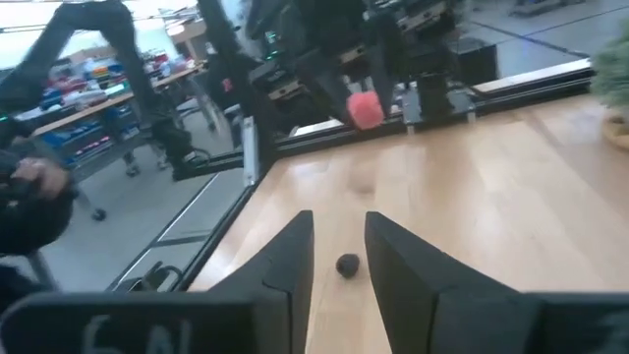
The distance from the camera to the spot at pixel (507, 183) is 0.386 metres.
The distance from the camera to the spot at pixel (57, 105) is 3.242 metres.
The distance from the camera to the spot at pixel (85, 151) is 3.620 metres.
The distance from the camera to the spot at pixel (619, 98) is 0.343 metres.
